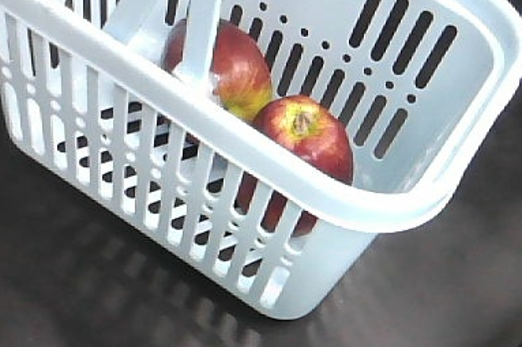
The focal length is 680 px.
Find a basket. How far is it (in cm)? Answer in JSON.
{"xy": [417, 60], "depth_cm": 41.4}
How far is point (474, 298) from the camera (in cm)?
44.4
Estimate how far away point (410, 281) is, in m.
0.44
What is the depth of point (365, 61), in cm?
43.2
